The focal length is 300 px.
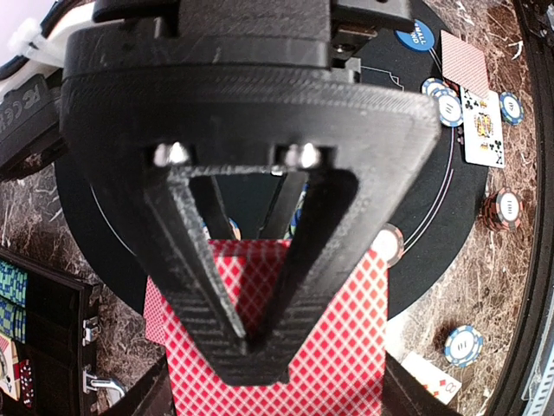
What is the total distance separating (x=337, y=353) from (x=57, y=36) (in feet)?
0.408

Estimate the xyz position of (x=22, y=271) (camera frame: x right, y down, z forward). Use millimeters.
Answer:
(-264, 67, 236)

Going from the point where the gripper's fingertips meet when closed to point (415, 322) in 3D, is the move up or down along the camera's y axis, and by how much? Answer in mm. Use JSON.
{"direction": "down", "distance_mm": 53}

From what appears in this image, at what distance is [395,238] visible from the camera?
239 millimetres

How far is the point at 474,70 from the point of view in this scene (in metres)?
0.253

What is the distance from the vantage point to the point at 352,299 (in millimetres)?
74

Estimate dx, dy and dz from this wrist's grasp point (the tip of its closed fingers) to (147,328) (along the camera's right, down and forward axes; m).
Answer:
(-0.118, 0.059, 0.157)

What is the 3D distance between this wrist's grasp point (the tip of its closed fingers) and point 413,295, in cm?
20.1

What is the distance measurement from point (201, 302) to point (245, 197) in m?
0.200

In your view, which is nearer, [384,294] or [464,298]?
[384,294]

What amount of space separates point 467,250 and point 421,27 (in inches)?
9.94

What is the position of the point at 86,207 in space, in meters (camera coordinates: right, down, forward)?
(-0.187, -0.002, 0.264)

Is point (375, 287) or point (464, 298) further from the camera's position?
point (464, 298)

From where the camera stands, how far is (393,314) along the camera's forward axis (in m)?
0.243

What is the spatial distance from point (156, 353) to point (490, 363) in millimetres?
354

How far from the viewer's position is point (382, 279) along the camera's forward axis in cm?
7.4

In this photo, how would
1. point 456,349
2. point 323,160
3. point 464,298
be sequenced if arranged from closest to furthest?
1. point 323,160
2. point 456,349
3. point 464,298

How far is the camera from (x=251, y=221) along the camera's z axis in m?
0.256

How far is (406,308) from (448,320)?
0.054 metres

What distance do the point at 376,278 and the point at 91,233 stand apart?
27.9 centimetres

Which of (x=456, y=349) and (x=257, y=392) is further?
(x=456, y=349)

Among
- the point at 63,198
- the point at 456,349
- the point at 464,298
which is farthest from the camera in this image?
the point at 63,198

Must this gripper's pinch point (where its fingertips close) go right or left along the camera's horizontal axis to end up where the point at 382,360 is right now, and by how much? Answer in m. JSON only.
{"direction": "right", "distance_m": 0.030}

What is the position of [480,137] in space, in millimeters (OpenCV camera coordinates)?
(222, -75, 251)

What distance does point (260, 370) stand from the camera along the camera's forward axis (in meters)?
0.070

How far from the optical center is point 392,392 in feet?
0.205

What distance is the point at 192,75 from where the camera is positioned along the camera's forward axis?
1.58 inches
